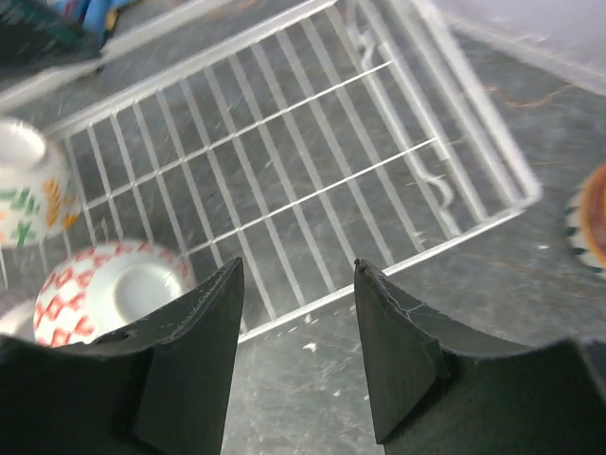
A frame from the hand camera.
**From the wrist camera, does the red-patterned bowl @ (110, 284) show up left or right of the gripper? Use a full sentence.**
To bring the tool in line with the red-patterned bowl @ (110, 284), nudge it left.

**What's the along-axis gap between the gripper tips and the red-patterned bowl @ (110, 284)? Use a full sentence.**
The approach depth from the fingertips to the red-patterned bowl @ (110, 284) is about 4.1 cm.

